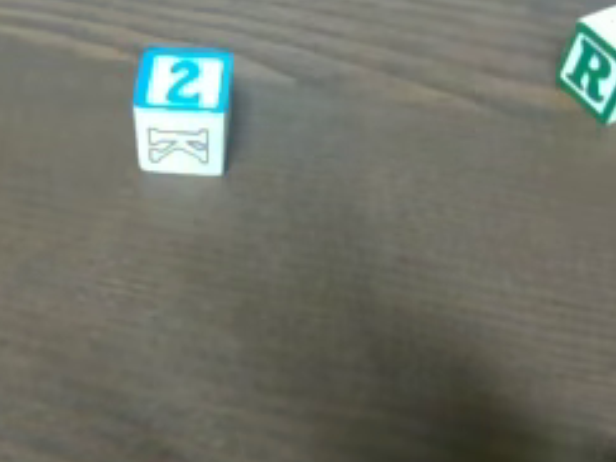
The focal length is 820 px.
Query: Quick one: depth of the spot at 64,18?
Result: 32.0 cm
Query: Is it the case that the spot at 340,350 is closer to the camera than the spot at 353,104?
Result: Yes
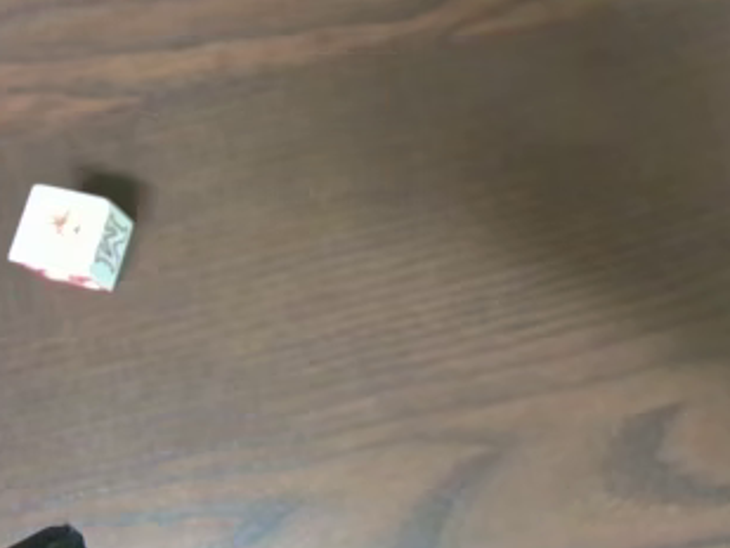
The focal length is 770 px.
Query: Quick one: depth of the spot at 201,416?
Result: 31.0 cm
